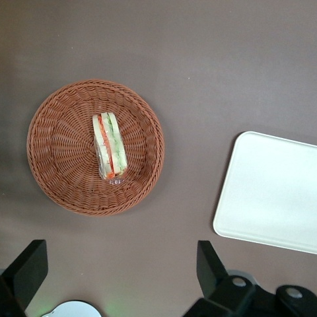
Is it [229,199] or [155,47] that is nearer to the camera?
[155,47]

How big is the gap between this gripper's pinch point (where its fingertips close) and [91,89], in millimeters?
436

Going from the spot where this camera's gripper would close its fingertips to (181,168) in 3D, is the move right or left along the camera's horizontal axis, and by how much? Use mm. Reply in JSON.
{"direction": "right", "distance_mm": 76}

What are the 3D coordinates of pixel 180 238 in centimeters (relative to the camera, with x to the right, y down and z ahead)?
(5.3, 20.2, 64.6)

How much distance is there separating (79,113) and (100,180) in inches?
6.35

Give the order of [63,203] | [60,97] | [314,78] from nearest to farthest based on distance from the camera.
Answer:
1. [60,97]
2. [63,203]
3. [314,78]

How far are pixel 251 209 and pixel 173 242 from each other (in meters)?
0.210

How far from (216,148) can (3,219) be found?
547 millimetres

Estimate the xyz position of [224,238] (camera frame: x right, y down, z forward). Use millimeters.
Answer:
(165, 203, 654)

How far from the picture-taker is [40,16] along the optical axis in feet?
1.781

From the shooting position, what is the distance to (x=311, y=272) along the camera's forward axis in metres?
0.687

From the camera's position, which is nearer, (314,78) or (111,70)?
(111,70)

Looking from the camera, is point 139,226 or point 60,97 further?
point 139,226

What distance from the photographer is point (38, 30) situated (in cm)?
54.7

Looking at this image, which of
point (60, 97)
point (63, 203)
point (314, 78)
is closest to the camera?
point (60, 97)

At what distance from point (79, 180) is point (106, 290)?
30.5cm

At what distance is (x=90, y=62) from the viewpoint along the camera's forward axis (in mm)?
566

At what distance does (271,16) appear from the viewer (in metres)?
0.580

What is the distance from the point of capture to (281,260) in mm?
675

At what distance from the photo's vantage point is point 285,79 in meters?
0.604

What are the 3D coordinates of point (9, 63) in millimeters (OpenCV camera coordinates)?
(-333, -212, 552)

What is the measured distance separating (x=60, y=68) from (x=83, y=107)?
0.335 feet

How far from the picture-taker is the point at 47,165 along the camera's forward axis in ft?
1.859

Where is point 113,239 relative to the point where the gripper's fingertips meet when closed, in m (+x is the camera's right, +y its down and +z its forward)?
(-0.090, 0.148, 0.472)

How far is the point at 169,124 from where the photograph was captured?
0.600 m

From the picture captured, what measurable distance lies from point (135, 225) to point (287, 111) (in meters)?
0.451

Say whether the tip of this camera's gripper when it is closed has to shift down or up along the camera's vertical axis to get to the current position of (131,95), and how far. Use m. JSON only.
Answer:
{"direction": "up", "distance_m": 0.185}
